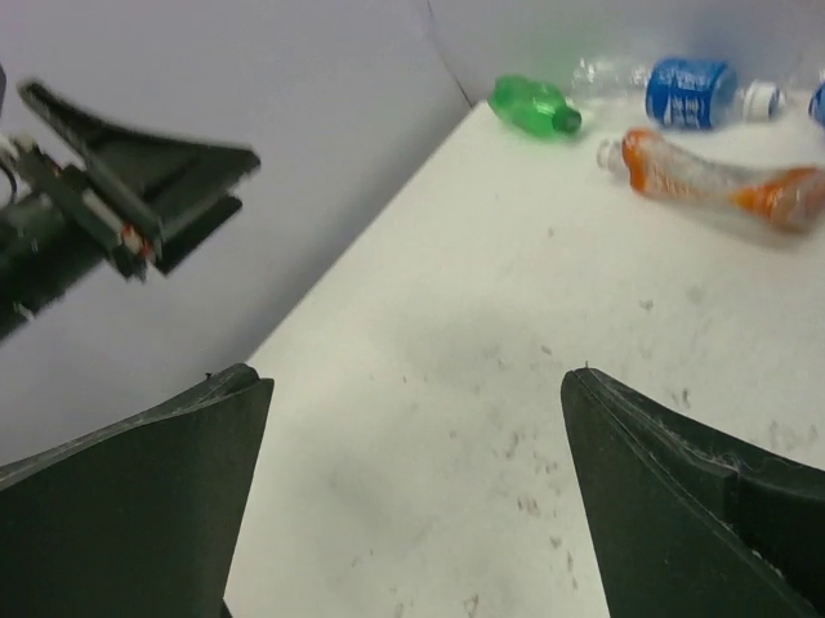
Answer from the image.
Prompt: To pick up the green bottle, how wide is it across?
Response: Somewhere near 6 centimeters.

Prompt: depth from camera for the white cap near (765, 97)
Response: It's 52 centimeters away.

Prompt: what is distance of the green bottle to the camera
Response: It's 69 centimeters away.

